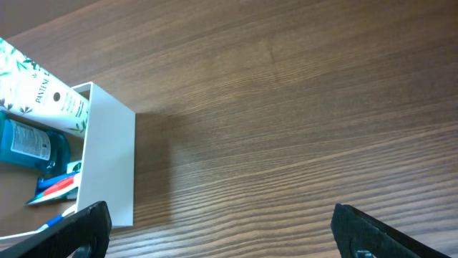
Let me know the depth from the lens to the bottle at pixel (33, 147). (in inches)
The camera is 13.4 in from the bottle at pixel (33, 147).

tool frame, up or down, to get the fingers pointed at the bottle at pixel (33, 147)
For pointing at the bottle at pixel (33, 147), the required vertical shift in the tool frame is down.

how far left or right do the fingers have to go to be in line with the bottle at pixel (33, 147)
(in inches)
11.3 in left.

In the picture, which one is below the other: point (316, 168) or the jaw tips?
The jaw tips appear below point (316, 168) in the picture.

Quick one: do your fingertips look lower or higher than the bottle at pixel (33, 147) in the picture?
In the picture, the fingertips appear lower than the bottle at pixel (33, 147).

